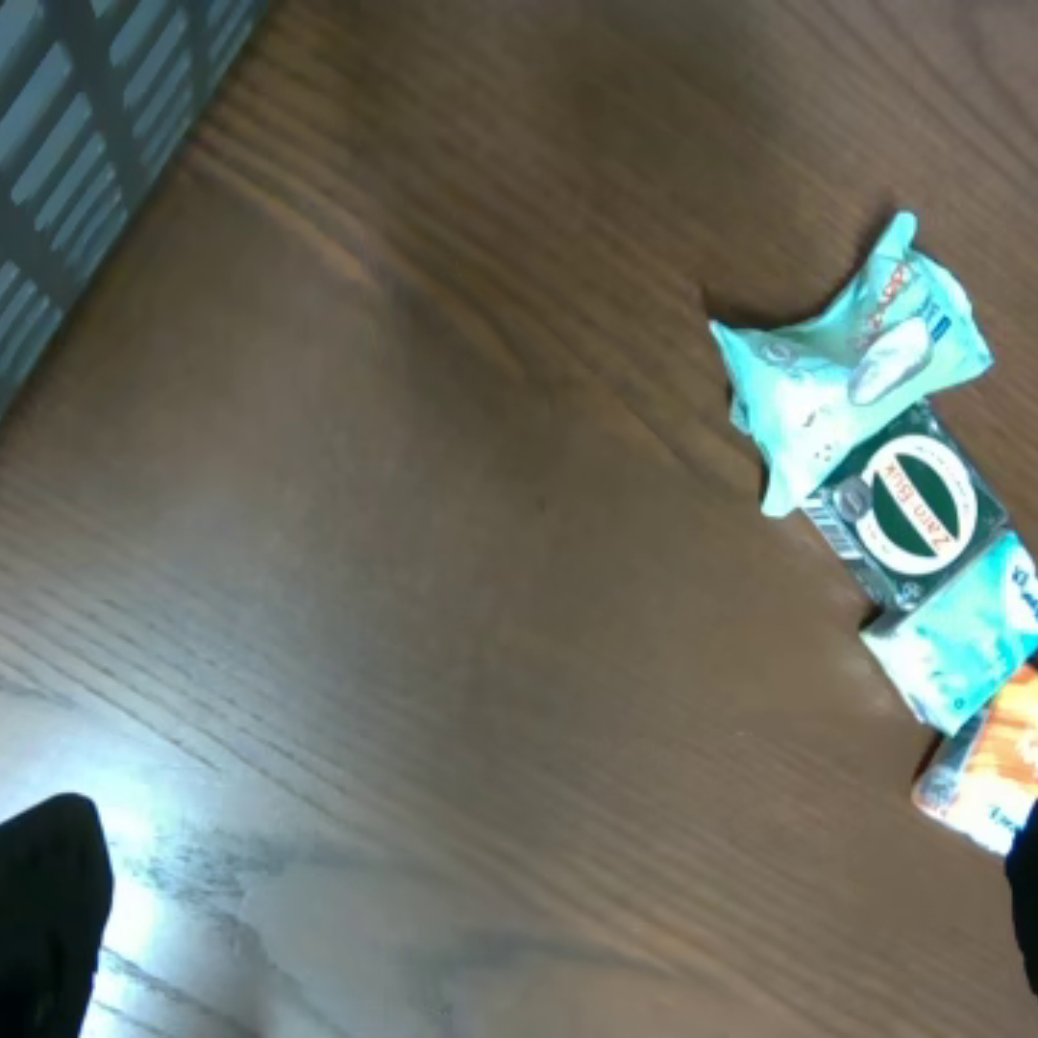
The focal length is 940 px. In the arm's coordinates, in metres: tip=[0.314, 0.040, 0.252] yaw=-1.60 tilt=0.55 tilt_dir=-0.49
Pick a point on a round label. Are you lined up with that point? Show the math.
Round label: pixel (926, 506)
Going straight down, the gripper lands at: (361, 632)
Gap right in the image ≈ 0.220 m
Gap up in the image ≈ 0.050 m
Image right, in the arm's axes = (cos(yaw), sin(yaw)) = (cos(-1.60), sin(-1.60)) = (-0.029, -1.000)
Image up, in the arm's axes = (-sin(yaw), cos(yaw)) = (1.000, -0.029)
Move = gap right × image right + gap up × image up = 0.220 × (-0.029, -1.000) + 0.050 × (1.000, -0.029) = (0.044, -0.221) m
Target = tip + move = (0.314, 0.040) + (0.044, -0.221) = (0.358, -0.181) m
Distance to move = √(0.044² + (-0.221)²) = 0.225 m
Lined up (within 0.02 m)? 0.225 ≥ 0.02, so no
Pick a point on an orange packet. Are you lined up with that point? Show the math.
Orange packet: pixel (1010, 762)
Going straight down, the gripper lands at: (361, 632)
Gap right in the image ≈ 0.259 m
Gap up in the image ≈ -0.053 m
Image right, in the arm's axes = (cos(yaw), sin(yaw)) = (cos(-1.60), sin(-1.60)) = (-0.029, -1.000)
Image up, in the arm's axes = (-sin(yaw), cos(yaw)) = (1.000, -0.029)
Move = gap right × image right + gap up × image up = 0.259 × (-0.029, -1.000) + (-0.053) × (1.000, -0.029) = (-0.061, -0.257) m
Target = tip + move = (0.314, 0.040) + (-0.061, -0.257) = (0.253, -0.217) m
Distance to move = √((-0.061)² + (-0.257)²) = 0.264 m
Lined up (within 0.02 m)? 0.264 ≥ 0.02, so no
